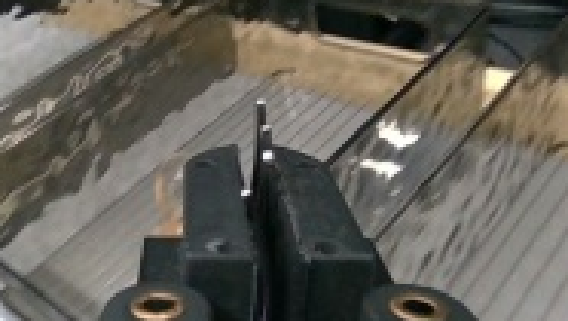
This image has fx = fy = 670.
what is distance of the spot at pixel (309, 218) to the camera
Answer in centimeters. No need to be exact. Approx. 8 cm
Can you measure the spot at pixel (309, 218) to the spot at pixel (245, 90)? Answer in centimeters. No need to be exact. Approx. 38 cm
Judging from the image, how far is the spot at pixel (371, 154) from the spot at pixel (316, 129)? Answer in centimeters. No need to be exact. Approx. 12 cm
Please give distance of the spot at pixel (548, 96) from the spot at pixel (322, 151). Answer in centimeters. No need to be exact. Approx. 12 cm
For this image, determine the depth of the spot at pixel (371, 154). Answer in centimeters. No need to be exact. Approx. 30 cm
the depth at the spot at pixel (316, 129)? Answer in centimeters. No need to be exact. Approx. 42 cm
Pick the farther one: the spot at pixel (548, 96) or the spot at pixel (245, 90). The spot at pixel (245, 90)
